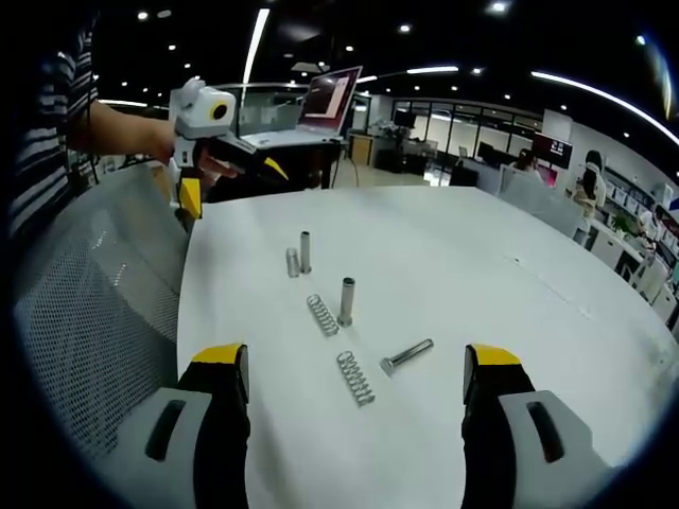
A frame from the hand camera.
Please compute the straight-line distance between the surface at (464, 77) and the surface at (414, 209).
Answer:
about 5.152 m
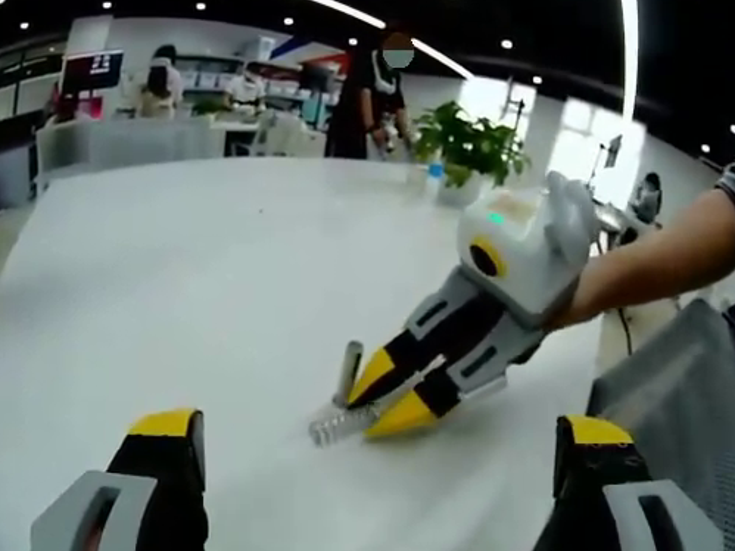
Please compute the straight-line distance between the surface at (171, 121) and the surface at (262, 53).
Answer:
about 4.114 m
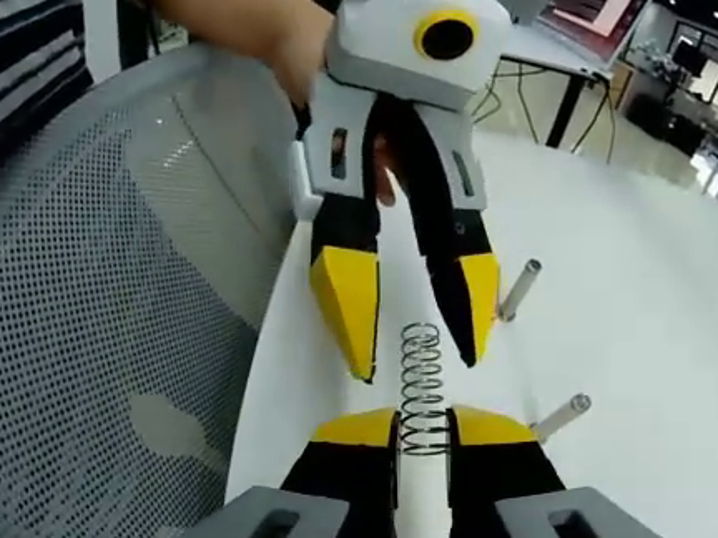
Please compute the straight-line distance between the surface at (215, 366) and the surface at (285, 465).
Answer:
about 0.095 m
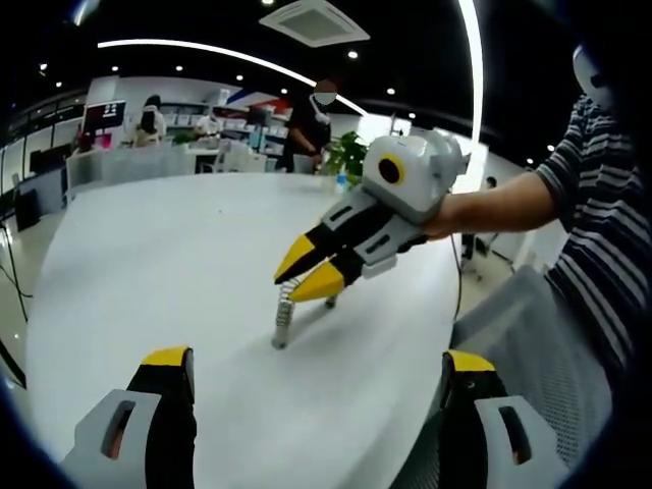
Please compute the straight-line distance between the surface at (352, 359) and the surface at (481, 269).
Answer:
about 3.679 m
